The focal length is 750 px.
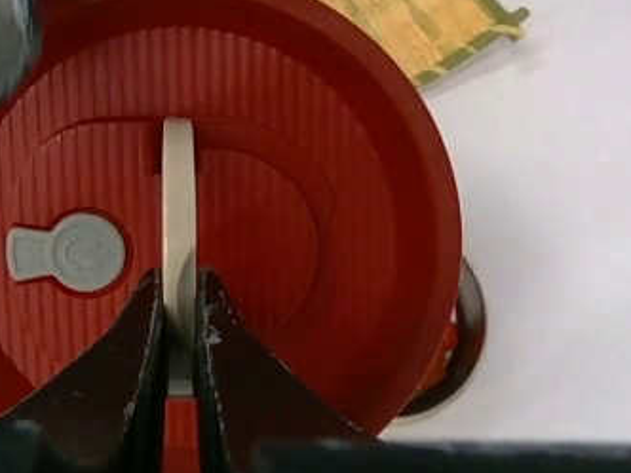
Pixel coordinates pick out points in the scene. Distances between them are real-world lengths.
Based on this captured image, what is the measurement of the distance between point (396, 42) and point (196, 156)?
1.189ft

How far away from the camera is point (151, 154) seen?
0.486 feet

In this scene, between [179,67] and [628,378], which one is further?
[628,378]

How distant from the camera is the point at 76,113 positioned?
0.488 ft

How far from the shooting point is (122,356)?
0.097 m

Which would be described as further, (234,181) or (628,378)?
(628,378)

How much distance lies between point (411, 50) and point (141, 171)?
365mm

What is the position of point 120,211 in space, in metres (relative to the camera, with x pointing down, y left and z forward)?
(-0.005, 0.040, 0.150)

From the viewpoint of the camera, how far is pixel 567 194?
0.483m

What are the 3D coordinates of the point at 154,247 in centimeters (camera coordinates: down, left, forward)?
(0.2, 3.3, 15.1)

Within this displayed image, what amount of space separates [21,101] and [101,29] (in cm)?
2.4

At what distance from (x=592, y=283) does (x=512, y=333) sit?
5.7cm

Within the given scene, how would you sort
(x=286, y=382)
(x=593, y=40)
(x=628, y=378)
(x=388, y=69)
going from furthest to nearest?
1. (x=593, y=40)
2. (x=628, y=378)
3. (x=388, y=69)
4. (x=286, y=382)

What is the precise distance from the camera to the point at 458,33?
1.591 ft

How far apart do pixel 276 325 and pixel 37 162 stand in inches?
2.38

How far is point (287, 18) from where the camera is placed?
140mm

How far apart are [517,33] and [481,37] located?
21 millimetres

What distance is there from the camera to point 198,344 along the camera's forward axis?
0.340 feet

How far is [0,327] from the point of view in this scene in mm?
156

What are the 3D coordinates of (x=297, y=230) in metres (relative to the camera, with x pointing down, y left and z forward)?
(-0.001, 0.004, 0.152)

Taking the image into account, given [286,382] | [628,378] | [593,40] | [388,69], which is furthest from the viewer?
[593,40]

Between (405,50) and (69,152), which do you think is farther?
(405,50)

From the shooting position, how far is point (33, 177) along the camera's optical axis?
0.493ft
